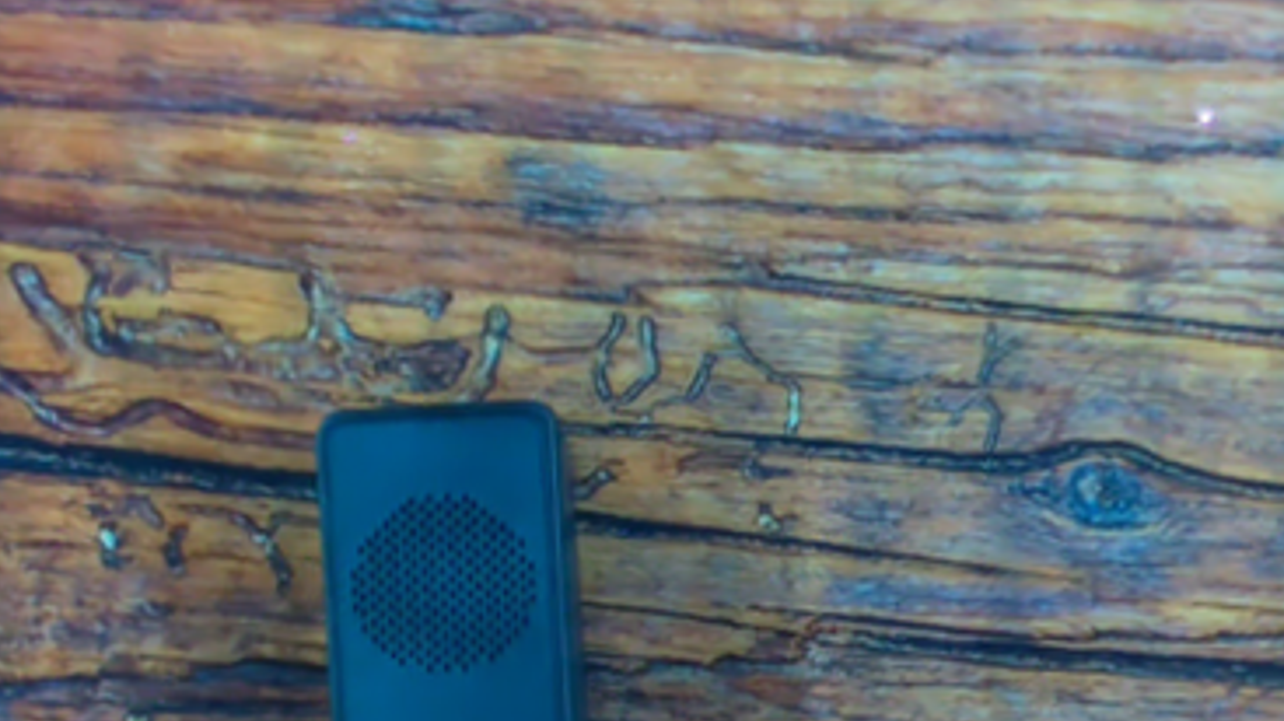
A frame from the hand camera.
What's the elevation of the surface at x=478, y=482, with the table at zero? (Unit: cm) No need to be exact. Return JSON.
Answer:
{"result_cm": 6}
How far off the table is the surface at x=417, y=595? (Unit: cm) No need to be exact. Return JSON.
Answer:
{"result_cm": 5}
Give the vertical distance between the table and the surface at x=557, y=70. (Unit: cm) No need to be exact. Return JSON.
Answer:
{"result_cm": 0}
